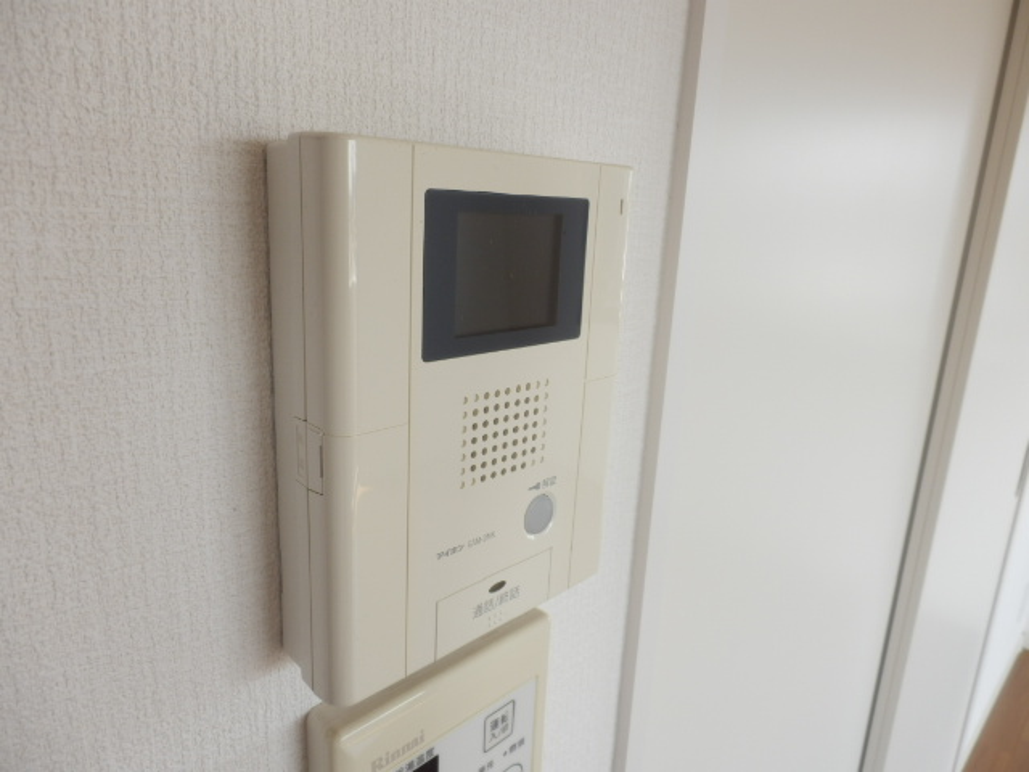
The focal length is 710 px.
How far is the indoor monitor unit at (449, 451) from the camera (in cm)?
28.9
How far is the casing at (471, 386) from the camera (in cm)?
28.9
